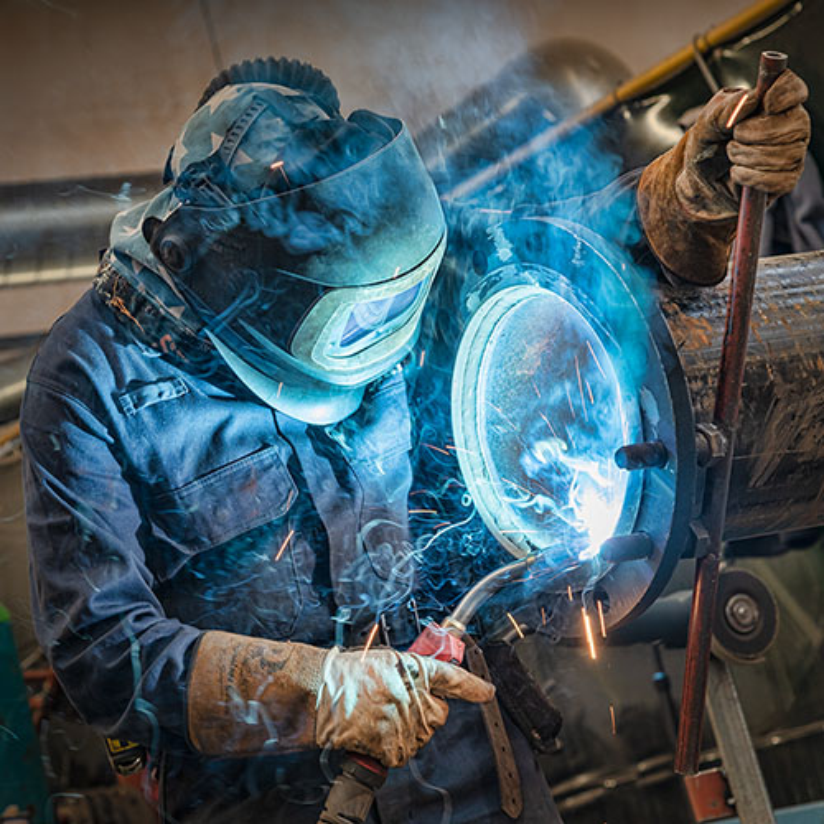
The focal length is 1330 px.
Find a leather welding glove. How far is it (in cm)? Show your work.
Location: (317, 697)
Endpoints: (188, 694), (491, 697)
Span in the image = √((491 − 188)² + (697 − 694)²) = 303 px
Physical span ≈ 28.5 cm
Distance from the camera = focal length × physical span / span in the image = 1330 × 28.5 / 303 = 125.1 cm
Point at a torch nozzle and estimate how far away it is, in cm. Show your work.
Location: (486, 590)
Endpoints: (444, 627), (536, 552)
Span in the image = √((536 − 444)² + (627 − 552)²) = 119 px
Physical span ≈ 11.6 cm
Distance from the camera = focal length × physical span / span in the image = 1330 × 11.6 / 119 = 129.6 cm
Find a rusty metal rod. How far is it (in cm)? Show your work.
Location: (724, 467)
Endpoints: (684, 773), (768, 51)
Span in the image = √((768 − 684)² + (773 − 51)²) = 727 px
Physical span ≈ 63.2 cm
Distance from the camera = focal length × physical span / span in the image = 1330 × 63.2 / 727 = 115.6 cm
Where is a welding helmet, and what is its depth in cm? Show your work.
Location: (300, 239)
Endpoints: (254, 61), (343, 417)
Span in the image = √((343 − 254)² + (417 − 61)²) = 367 px
Physical span ≈ 35.0 cm
Distance from the camera = focal length × physical span / span in the image = 1330 × 35.0 / 367 = 126.8 cm
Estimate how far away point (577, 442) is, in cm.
137.4
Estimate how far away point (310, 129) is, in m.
1.260
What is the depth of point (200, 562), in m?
1.384
